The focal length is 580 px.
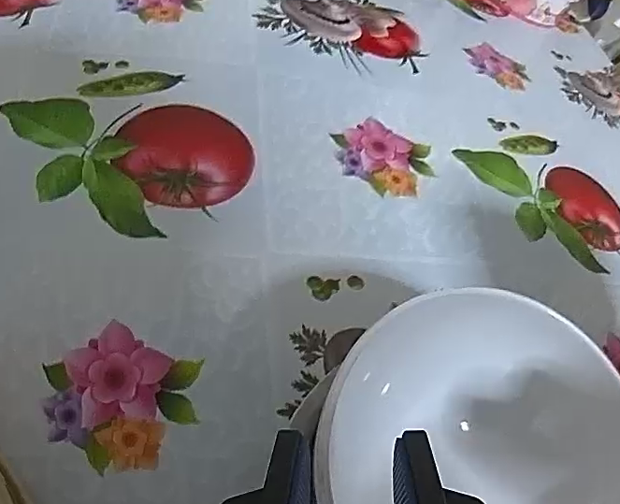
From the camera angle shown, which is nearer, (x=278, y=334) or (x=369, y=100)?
(x=278, y=334)

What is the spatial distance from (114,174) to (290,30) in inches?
6.45

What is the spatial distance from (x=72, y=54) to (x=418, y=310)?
0.242 m

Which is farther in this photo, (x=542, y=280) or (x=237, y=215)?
(x=542, y=280)

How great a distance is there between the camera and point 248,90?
0.304 m

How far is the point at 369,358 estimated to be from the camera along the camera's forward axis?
14.7 centimetres

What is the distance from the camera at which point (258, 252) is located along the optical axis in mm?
246

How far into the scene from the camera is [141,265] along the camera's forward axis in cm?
22.6

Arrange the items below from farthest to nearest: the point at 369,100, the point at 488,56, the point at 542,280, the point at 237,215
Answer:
the point at 488,56 → the point at 369,100 → the point at 542,280 → the point at 237,215

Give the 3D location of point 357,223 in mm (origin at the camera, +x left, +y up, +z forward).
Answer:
(-22, 14, 271)

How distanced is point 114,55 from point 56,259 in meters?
0.135

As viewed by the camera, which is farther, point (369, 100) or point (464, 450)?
point (369, 100)

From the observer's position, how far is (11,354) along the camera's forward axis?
0.190 metres

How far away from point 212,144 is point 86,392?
5.30 inches

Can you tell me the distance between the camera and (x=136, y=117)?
0.271 meters

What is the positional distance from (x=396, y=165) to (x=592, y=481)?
19.6 cm

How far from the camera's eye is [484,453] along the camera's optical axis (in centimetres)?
16.3

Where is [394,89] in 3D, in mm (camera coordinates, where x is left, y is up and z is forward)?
(-51, 101, 343)

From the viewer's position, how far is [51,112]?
258 mm

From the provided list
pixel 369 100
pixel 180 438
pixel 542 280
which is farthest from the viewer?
pixel 369 100

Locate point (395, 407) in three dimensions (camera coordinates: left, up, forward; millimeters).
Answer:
(-23, -42, 152)

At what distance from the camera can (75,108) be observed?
0.264 metres
